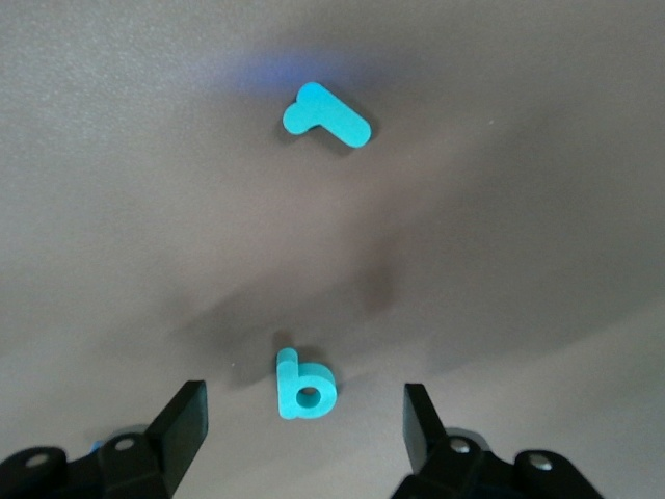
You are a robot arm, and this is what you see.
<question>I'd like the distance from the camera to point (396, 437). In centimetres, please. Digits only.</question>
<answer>19.2</answer>
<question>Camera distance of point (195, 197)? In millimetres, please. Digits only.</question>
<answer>138</answer>
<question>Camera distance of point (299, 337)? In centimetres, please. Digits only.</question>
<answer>16.4</answer>
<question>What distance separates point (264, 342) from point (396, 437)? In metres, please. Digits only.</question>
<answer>0.083</answer>
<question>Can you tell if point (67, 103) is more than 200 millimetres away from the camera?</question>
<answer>No.</answer>
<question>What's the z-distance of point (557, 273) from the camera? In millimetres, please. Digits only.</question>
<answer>161</answer>
